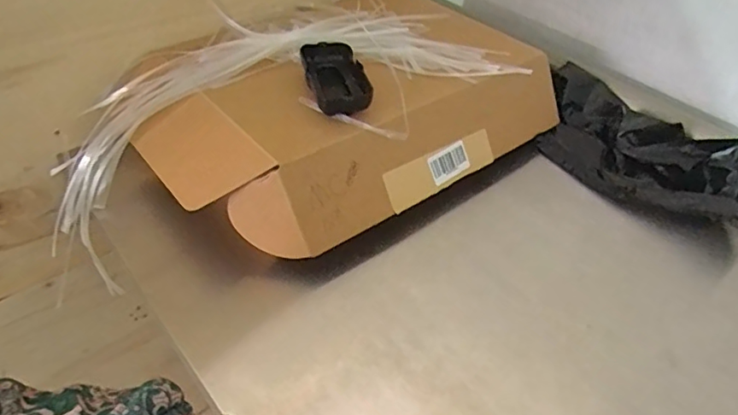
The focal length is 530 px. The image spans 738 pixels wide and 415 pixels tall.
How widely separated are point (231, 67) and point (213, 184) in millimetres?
137

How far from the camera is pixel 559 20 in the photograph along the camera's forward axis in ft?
2.261

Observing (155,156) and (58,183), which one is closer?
(155,156)

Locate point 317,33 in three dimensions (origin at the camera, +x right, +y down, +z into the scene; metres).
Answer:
(-0.052, -0.177, 0.540)

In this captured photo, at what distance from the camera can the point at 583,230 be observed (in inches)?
20.56

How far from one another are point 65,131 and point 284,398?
379 mm

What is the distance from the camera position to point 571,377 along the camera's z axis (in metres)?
0.402

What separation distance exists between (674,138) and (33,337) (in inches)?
32.07

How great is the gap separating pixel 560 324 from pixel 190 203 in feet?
1.061

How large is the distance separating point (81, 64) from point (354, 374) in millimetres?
405

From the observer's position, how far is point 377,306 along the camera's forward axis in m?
0.445

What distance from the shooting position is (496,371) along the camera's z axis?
40.7 cm

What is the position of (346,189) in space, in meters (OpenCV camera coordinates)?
(-0.020, -0.015, 0.463)

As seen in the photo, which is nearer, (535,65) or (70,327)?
(535,65)

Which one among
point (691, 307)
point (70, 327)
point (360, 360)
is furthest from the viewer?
point (70, 327)

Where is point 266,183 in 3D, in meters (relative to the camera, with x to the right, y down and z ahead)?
(-0.084, -0.020, 0.434)

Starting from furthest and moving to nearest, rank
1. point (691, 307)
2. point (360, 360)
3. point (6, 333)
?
point (6, 333)
point (691, 307)
point (360, 360)

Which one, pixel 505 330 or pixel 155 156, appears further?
pixel 155 156

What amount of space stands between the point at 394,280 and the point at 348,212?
0.238 ft

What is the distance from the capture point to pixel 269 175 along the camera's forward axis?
1.419 ft

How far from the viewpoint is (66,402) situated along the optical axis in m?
0.267

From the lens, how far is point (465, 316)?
1.450 feet

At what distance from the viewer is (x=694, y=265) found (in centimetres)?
49.7
